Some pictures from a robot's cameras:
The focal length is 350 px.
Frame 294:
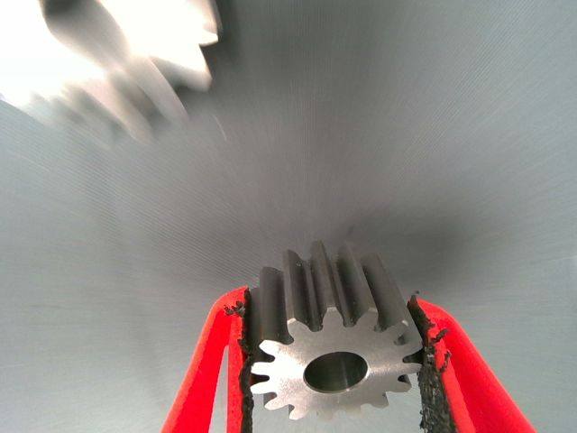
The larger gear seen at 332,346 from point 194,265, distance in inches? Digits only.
2.8
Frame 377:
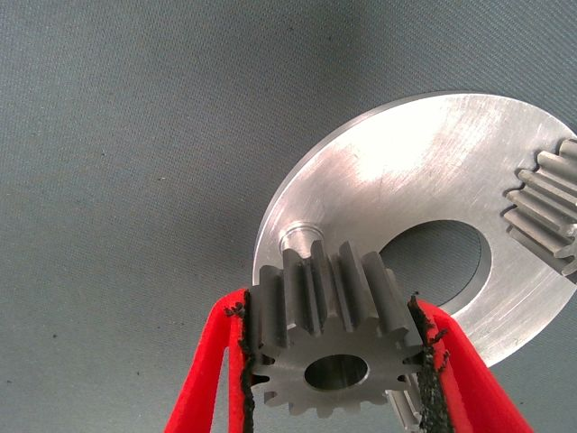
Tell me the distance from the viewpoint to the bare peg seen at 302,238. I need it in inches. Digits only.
4.7
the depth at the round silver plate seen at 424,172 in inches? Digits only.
4.7
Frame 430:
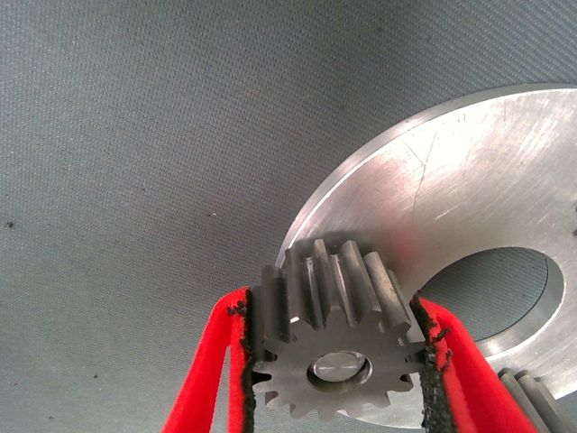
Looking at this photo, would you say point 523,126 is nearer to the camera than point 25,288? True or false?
true
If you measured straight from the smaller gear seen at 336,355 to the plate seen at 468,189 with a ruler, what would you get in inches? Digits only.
2.1
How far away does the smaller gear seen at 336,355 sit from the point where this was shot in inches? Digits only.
3.2
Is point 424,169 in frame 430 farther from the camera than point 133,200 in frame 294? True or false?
false
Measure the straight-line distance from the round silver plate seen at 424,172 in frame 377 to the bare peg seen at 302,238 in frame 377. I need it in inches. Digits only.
1.8
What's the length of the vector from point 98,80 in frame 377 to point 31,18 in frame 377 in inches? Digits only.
0.8
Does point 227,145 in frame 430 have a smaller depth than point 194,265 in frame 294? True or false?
true
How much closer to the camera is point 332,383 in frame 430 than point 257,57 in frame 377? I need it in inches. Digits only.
0.8
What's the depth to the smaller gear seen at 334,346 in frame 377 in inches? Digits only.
3.0
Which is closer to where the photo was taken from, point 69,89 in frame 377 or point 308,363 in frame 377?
point 308,363 in frame 377
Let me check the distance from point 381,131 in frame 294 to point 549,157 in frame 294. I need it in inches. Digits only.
2.3
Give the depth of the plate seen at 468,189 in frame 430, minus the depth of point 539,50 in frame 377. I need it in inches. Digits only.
-1.0
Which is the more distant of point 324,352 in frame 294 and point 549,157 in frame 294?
point 549,157 in frame 294
